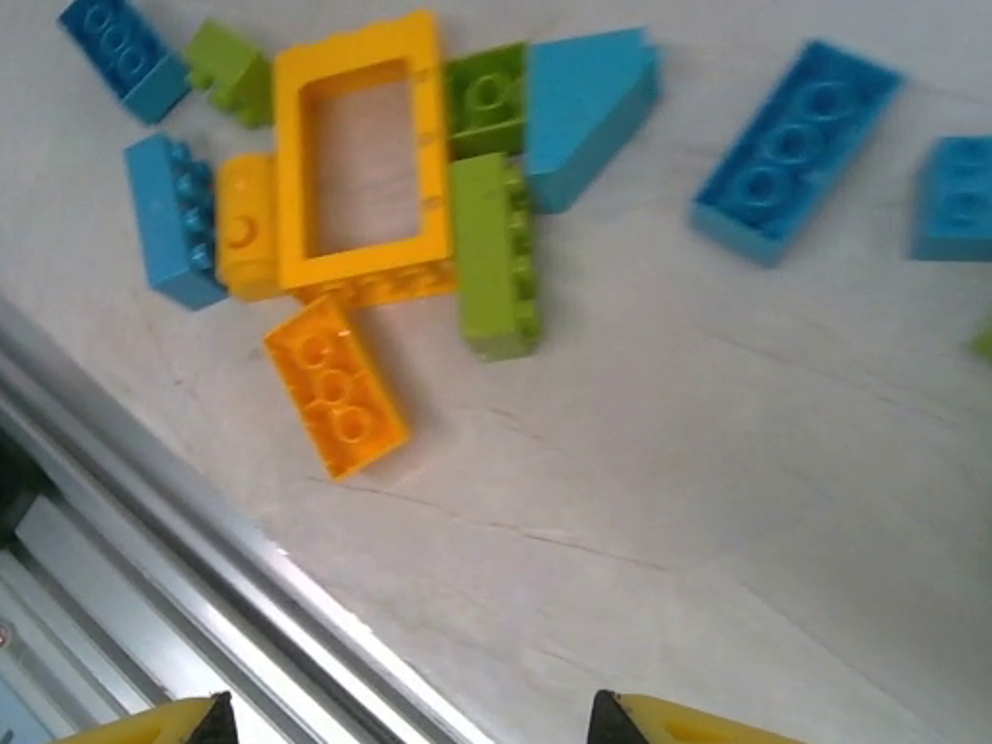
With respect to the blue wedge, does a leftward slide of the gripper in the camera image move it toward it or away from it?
away from it
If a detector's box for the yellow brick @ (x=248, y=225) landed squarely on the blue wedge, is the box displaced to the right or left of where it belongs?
right
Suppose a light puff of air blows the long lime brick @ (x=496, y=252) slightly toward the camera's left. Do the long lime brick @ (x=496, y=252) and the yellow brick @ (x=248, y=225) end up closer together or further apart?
closer together
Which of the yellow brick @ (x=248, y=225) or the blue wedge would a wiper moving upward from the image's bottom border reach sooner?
the yellow brick
